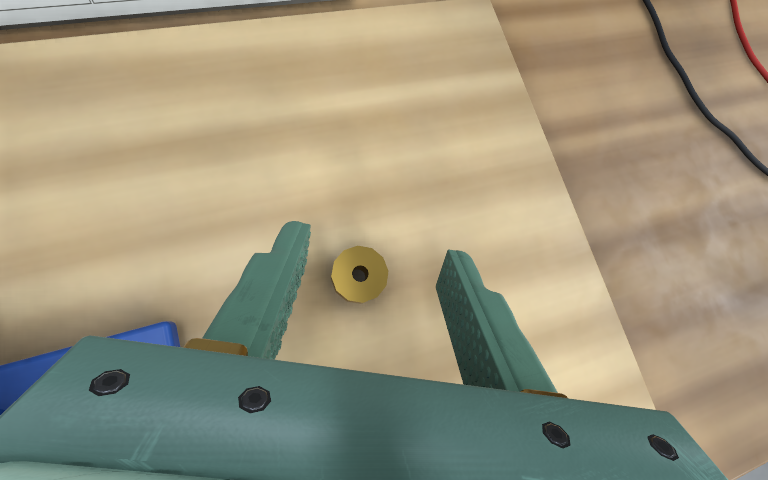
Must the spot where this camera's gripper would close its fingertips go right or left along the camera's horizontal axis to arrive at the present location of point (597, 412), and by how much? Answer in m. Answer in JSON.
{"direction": "right", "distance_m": 0.044}

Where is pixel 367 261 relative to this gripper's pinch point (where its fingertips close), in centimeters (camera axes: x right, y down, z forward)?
(-0.5, 0.4, 3.6)

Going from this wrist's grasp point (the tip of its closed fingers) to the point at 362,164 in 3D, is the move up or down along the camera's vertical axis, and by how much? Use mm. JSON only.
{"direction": "up", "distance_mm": 53}

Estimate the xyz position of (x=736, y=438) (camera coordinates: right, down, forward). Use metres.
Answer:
(0.228, 0.128, 0.231)

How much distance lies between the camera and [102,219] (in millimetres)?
184

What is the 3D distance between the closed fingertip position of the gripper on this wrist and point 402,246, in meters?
0.06

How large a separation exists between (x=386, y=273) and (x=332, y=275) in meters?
0.03

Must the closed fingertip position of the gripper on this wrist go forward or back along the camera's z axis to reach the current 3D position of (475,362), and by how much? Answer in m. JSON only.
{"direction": "back", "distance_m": 0.048}

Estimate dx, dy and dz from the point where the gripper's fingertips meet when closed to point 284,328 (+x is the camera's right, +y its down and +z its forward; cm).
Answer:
(-2.7, 2.0, -4.4)

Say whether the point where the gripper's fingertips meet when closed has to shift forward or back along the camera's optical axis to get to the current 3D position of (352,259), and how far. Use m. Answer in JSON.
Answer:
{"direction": "forward", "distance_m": 0.034}

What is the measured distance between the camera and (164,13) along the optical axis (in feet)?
0.75

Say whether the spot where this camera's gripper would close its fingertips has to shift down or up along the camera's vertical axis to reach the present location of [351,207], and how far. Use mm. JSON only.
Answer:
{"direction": "up", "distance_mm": 26}

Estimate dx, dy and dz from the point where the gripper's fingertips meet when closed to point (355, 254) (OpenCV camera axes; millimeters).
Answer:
(-12, 0, 35)

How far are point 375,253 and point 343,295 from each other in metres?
0.03

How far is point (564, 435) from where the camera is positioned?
0.06 metres

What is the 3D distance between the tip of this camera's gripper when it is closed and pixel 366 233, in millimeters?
56

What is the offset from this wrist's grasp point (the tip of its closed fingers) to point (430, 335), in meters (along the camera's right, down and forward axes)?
(0.029, 0.046, 0.047)

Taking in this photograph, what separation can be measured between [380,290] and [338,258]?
2.7cm

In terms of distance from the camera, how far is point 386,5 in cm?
26.2

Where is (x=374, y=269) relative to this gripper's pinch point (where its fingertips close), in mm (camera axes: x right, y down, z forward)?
(-2, 8, 35)
